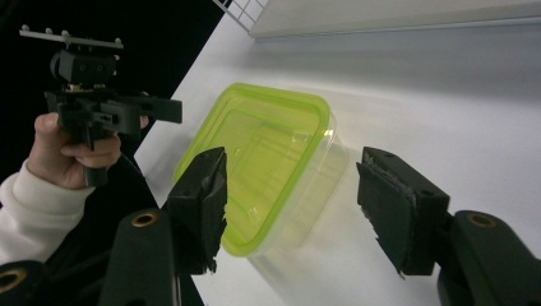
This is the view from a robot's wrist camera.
From where the picture was taken, the spot at pixel [65, 103] is about 261 millimeters away.
Between the spot at pixel [500, 94] and the spot at pixel [310, 292], the nearer to the camera turns out to be the spot at pixel [500, 94].
Of the two, the spot at pixel [77, 117] and the spot at pixel [172, 56], the one nearest the camera is the spot at pixel [77, 117].
Of the spot at pixel [360, 213] and the spot at pixel [378, 188], the lower depth value goes to the spot at pixel [378, 188].
distance from the spot at pixel [310, 292] to the spot at pixel [360, 213] is roughly 60 millimeters
